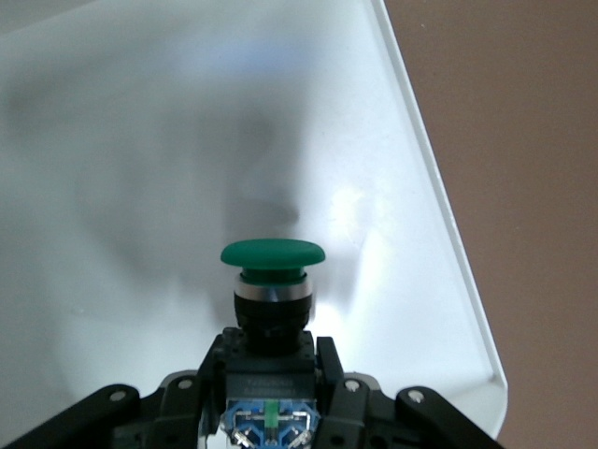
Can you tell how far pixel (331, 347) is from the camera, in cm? 14.4 centimetres
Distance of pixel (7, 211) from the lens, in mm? 189 millimetres
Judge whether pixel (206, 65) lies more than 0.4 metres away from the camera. No
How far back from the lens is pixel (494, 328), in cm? 23.1 centimetres
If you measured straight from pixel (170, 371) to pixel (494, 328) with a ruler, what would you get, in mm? 202 millimetres
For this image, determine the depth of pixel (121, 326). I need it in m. 0.203 metres
